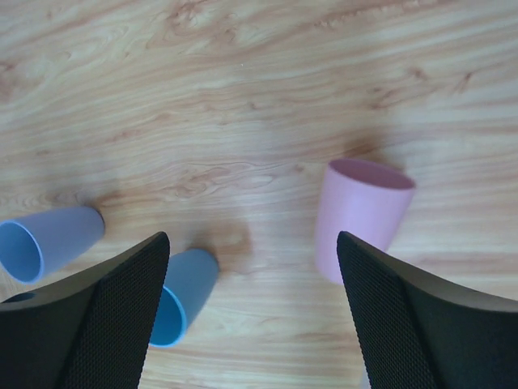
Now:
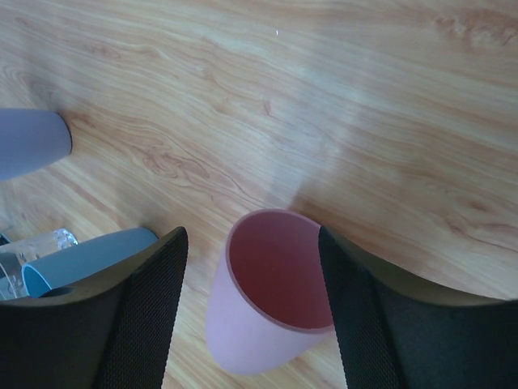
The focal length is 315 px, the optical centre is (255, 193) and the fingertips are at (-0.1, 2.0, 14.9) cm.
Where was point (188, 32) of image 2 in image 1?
[187, 91]
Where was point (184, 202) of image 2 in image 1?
[218, 203]
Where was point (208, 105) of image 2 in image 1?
[214, 125]
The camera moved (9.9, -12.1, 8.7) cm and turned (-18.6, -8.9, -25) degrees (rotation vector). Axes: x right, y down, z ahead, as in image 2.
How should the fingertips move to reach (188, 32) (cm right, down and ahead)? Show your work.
In image 1: (187, 91)
Lens distortion: small
With the camera's turn undone = (187, 91) rotated by (18.6, 8.9, 25) degrees = (311, -48)
Parallax in x = 311 − 188 = 123 px
Pixels from centre = 311 − 255 = 56 px
Depth = (focal length × move right − pixels from centre × move ahead) ÷ parallax = (315 × 9.9 − 56 × 8.7) ÷ 123 = (3118.5 − 487.2) ÷ 123 = 2631.3 ÷ 123 = 21.4 cm
Right of the camera ≈ -4.6 cm
Down from the camera ≈ -11.1 cm
Offset = (right, down, depth) − fingertips = (-4.6, -11.1, 21.4) − (-0.1, 2.0, 14.9) = (-4.5, -13.1, 6.5) cm
Is that point where the fingertips would close? no
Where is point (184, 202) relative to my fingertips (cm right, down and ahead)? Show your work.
In image 1: (218, 203)
Lens distortion: small
With the camera's turn undone = (218, 203) rotated by (18.6, 8.9, 25) degrees = (287, 95)
Parallax in y = 95 − 202 = -107 px
Pixels from centre = 95 − 193 = -98 px
Depth = (focal length × move down − pixels from centre × move ahead) ÷ parallax = (315 × (-12.1) − (-98) × 8.7) ÷ (-107) = (-3811.5 − (-852.6)) ÷ (-107) = -2958.9 ÷ (-107) = 27.7 cm
Right of the camera = (x − centre x) × depth ÷ focal length = (184 − 255) × 27.7 ÷ 315 = -6.2 cm
Down from the camera = (y − centre y) × depth ÷ focal length = (202 − 193) × 27.7 ÷ 315 = 0.8 cm
Offset = (right, down, depth) − fingertips = (-6.2, 0.8, 27.7) − (-0.1, 2.0, 14.9) = (-6.1, -1.2, 12.8) cm
Is that point where the fingertips would close? no
